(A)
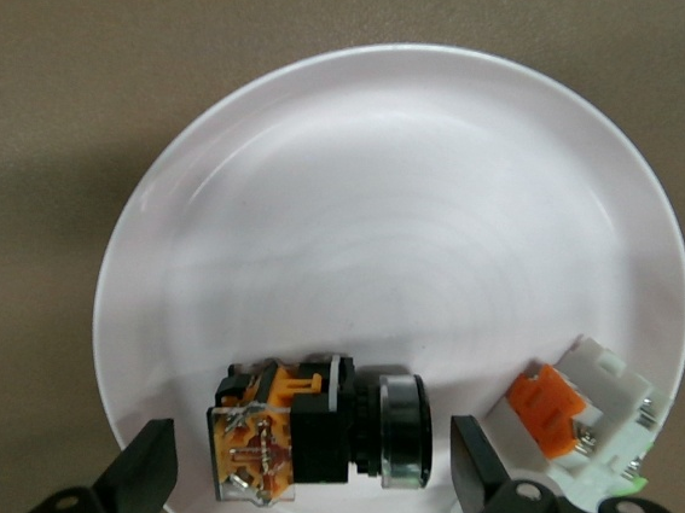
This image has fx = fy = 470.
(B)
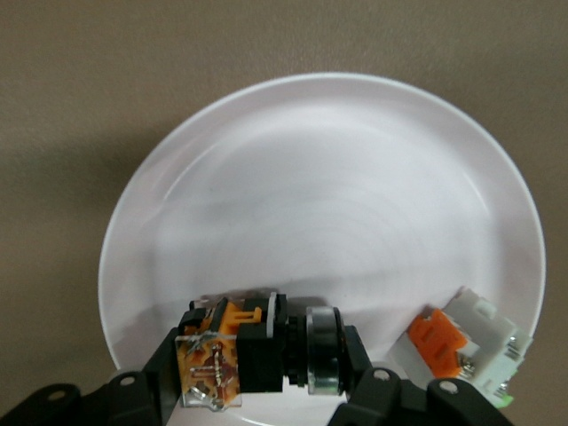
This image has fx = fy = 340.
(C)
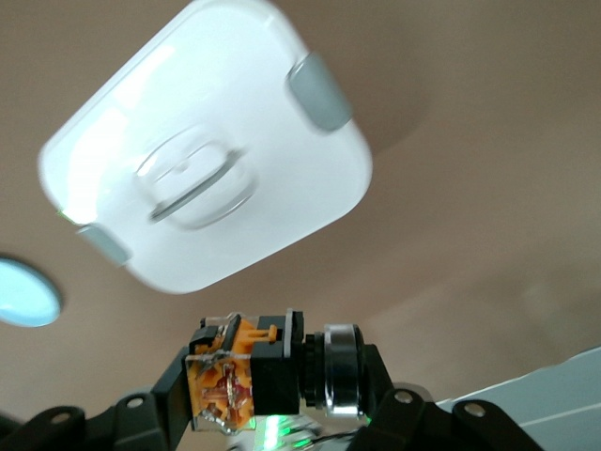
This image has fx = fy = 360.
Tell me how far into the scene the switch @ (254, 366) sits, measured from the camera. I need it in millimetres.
about 123 mm
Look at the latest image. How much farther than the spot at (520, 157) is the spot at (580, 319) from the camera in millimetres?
about 153 mm
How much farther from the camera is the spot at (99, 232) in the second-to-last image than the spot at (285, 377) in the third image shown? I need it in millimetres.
22 mm
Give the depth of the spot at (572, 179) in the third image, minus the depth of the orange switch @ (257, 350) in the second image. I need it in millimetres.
370 mm
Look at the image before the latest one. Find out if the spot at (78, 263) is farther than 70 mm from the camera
yes
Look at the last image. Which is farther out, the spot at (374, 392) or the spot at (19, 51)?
the spot at (19, 51)
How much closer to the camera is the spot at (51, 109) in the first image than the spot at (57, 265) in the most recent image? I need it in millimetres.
557 mm
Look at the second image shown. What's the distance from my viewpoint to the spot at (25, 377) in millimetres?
about 163 mm
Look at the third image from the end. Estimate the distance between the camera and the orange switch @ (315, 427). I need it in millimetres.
about 137 mm
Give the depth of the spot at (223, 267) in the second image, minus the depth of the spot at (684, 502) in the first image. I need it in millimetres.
-38 mm
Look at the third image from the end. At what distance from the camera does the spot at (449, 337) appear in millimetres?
about 161 mm
